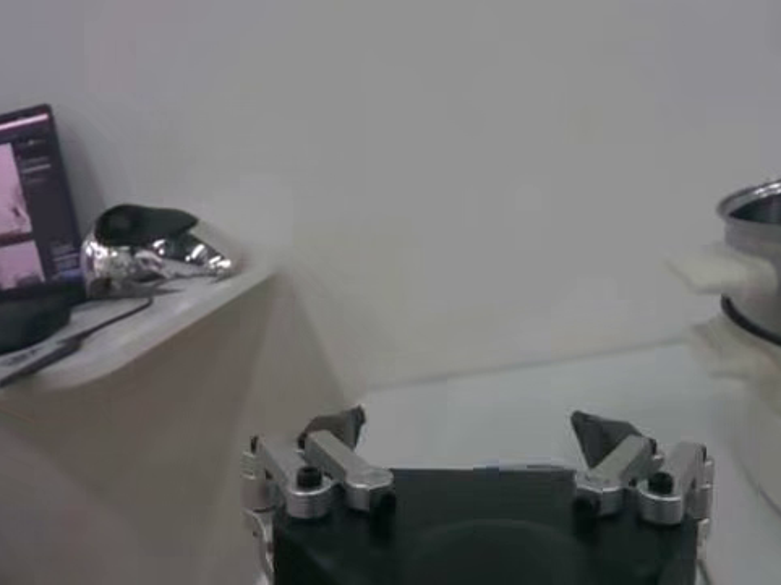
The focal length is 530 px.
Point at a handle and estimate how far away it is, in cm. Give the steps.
Pixel: (718, 271)
Endpoints: (671, 269), (773, 269)
Apparent span = 773 - 671 = 102 px
True span ~ 6.3 cm
Depth = focal length * true span / apparent span = 530 * 6.3 / 102 = 32.7 cm
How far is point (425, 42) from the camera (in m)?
0.625
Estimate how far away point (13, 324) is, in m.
0.485
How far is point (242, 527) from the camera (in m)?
0.815
